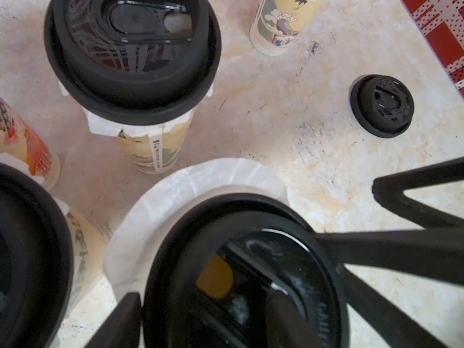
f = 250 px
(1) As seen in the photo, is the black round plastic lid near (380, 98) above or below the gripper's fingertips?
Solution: Above.
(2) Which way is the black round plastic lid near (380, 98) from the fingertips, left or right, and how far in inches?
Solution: 9.7 in right.
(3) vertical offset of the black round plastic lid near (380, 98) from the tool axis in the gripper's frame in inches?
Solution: 0.4 in up.
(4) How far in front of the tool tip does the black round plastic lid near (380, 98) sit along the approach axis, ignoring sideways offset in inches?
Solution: 11.0 in.
